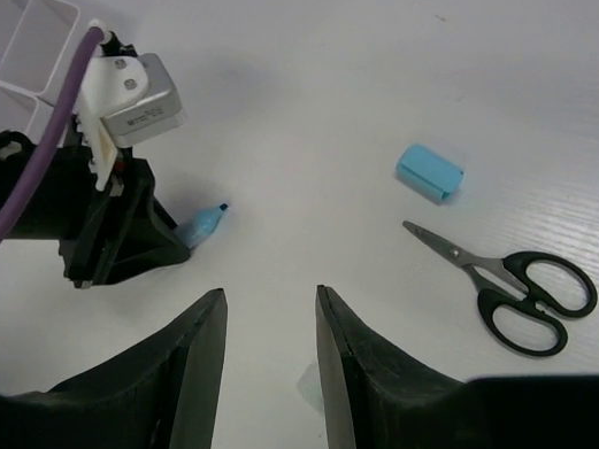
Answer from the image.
Is the width of the light blue cap seen at <428, 172> over 10mm? Reply YES or NO.

YES

In comparison to the light blue cap seen at <428, 172>, how is the white compartment box seen at <32, 29> placed relative to the camera: farther or closer?

farther

Must the white compartment box seen at <32, 29> go left or right to be in the horizontal centre of the picture?

right

Against the light blue cap seen at <428, 172>, is the white compartment box seen at <32, 29> positioned right or left in this shot?

left

Judging by the photo, is the white compartment box seen at <32, 29> more to the left or more to the right than the scissors?

left

In this wrist-camera image, is the white compartment box seen at <32, 29> closer to the camera than the scissors or farther from it?

farther

On screen, relative to the light blue cap seen at <428, 172>, is the white compartment box seen at <32, 29> up or down?

up

